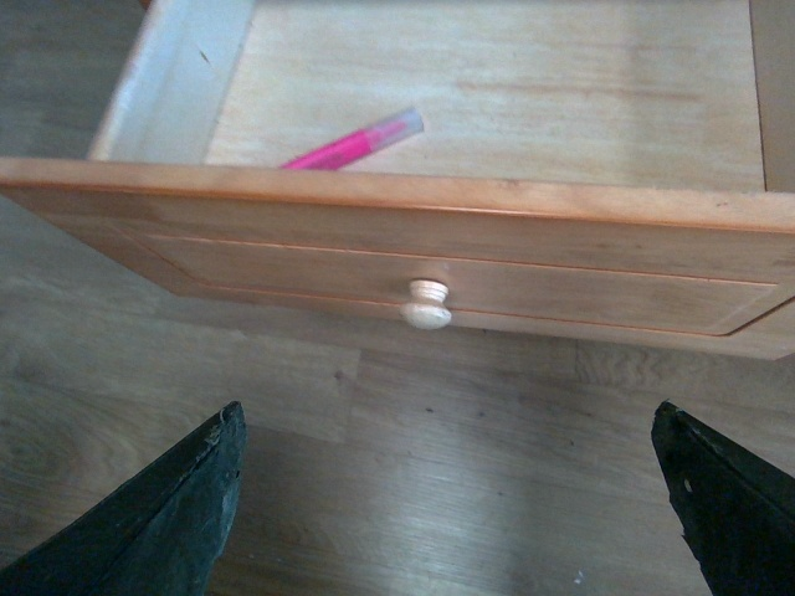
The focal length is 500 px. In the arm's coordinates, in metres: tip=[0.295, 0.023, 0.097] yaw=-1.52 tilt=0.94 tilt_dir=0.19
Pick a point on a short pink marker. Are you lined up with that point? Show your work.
Short pink marker: pixel (354, 142)
Where the gripper would land, going straight down: (482, 493)
Offset right in the image: about -0.061 m
Offset up in the image: about 0.188 m
Image right, in the arm's axes = (cos(yaw), sin(yaw)) = (cos(-1.52), sin(-1.52)) = (0.051, -0.999)
Image up, in the arm's axes = (-sin(yaw), cos(yaw)) = (0.999, 0.051)
Move = offset right * image right + offset up * image up = -0.061 * (0.051, -0.999) + 0.188 * (0.999, 0.051) = (0.185, 0.071) m
Target = tip + move = (0.295, 0.023) + (0.185, 0.071) = (0.480, 0.094) m
Length of the move = sqrt(0.185^2 + 0.071^2) = 0.198 m
Lined up (within 0.02 m)? 0.198 >= 0.02, so no
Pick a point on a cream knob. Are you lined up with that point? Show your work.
Cream knob: pixel (429, 304)
Where the gripper would land, going straight down: (482, 493)
Offset right in the image: about -0.014 m
Offset up in the image: about 0.069 m
Image right, in the arm's axes = (cos(yaw), sin(yaw)) = (cos(-1.52), sin(-1.52)) = (0.051, -0.999)
Image up, in the arm's axes = (-sin(yaw), cos(yaw)) = (0.999, 0.051)
Move = offset right * image right + offset up * image up = -0.014 * (0.051, -0.999) + 0.069 * (0.999, 0.051) = (0.068, 0.018) m
Target = tip + move = (0.295, 0.023) + (0.068, 0.018) = (0.363, 0.041) m
Length of the move = sqrt(0.068^2 + 0.018^2) = 0.070 m
Lined up (within 0.02 m)? 0.070 >= 0.02, so no
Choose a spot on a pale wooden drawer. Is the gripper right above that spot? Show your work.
Pale wooden drawer: pixel (497, 87)
Where the gripper would land, going straight down: (482, 493)
Offset right in the image: about 0.028 m
Offset up in the image: about 0.229 m
Image right, in the arm's axes = (cos(yaw), sin(yaw)) = (cos(-1.52), sin(-1.52)) = (0.051, -0.999)
Image up, in the arm's axes = (-sin(yaw), cos(yaw)) = (0.999, 0.051)
Move = offset right * image right + offset up * image up = 0.028 * (0.051, -0.999) + 0.229 * (0.999, 0.051) = (0.230, -0.016) m
Target = tip + move = (0.295, 0.023) + (0.230, -0.016) = (0.525, 0.007) m
Length of the move = sqrt(0.230^2 + (-0.016)^2) = 0.231 m
Lined up (within 0.02 m)? 0.231 >= 0.02, so no
